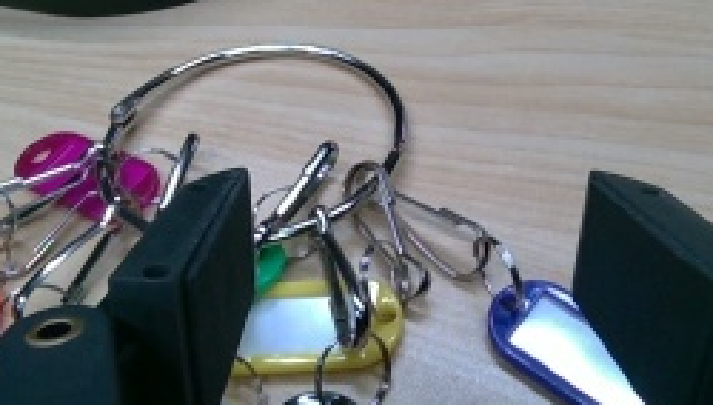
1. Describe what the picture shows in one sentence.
Two black gripper fingers are open above a large metal ring with clips and colorful plastic key tags lying on a light wood-grain surface.
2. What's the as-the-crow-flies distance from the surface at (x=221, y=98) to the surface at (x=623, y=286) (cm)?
approx 14 cm
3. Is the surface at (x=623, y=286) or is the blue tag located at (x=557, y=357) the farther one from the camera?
Probably the blue tag located at (x=557, y=357).
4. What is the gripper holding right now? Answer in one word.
Nothing
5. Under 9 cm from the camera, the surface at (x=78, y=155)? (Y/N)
N.
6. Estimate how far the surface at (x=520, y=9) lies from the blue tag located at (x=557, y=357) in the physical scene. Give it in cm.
That's roughly 13 cm.
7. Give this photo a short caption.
Metal ring with colorful key tags
